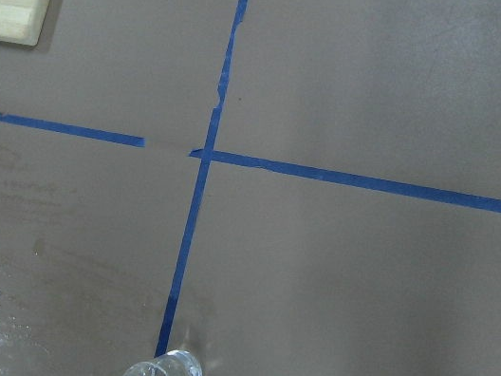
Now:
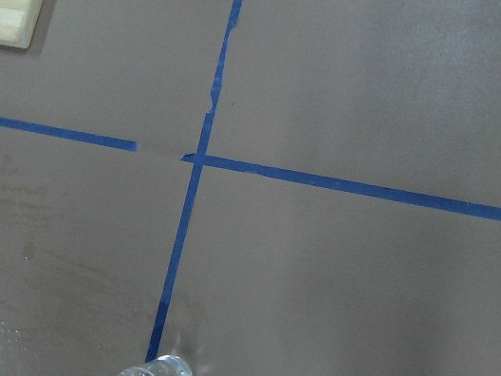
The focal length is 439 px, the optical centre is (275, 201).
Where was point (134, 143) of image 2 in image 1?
[142, 139]
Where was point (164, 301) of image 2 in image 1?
[173, 296]
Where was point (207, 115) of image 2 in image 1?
[214, 110]
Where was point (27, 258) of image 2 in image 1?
[37, 254]
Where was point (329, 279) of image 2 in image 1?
[338, 274]
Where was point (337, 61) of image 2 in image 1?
[345, 54]
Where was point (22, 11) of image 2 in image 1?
[29, 9]
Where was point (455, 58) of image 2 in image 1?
[465, 50]
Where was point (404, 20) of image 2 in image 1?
[413, 12]
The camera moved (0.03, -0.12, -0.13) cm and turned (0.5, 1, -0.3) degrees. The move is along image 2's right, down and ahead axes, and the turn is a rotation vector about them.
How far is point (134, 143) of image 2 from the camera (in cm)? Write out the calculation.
In image 1: (142, 139)
Lens distortion: small
Corrected for the turn = (142, 139) rotated by (-0.5, -1, 0.3) degrees = (134, 142)
Disparity in y = 142 - 143 = -1 px, too small to triangulate
Depth ≈ 44.0 cm
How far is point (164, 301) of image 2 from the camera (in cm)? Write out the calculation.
In image 1: (173, 296)
Lens distortion: small
Corrected for the turn = (173, 296) rotated by (-0.5, -1, 0.3) degrees = (164, 300)
Disparity in y = 300 - 301 = -1 px, too small to triangulate
Depth ≈ 41.2 cm
